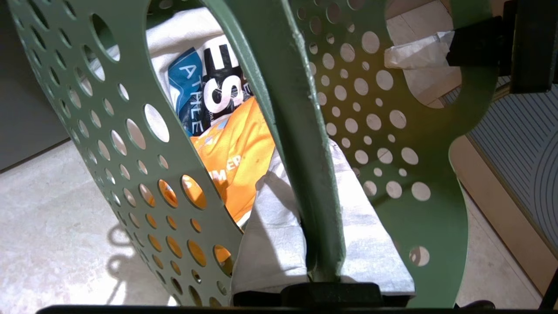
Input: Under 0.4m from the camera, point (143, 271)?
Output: No.
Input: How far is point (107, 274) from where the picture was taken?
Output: Estimated at 0.523m.
